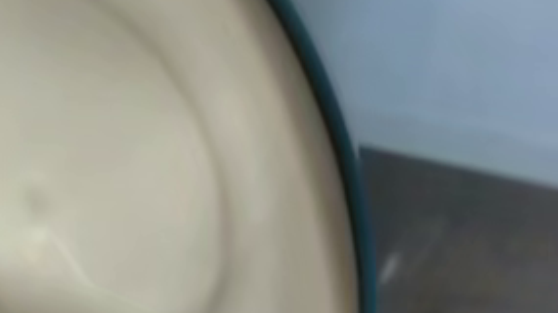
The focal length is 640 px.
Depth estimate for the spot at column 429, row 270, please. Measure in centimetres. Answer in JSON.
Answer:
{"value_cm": 16.2}
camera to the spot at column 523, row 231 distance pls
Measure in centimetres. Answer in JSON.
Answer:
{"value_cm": 15.2}
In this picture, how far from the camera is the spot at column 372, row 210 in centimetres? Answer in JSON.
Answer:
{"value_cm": 16.2}
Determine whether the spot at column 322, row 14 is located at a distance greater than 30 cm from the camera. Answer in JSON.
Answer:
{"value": false}
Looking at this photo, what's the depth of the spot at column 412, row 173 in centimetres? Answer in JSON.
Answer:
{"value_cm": 15.6}
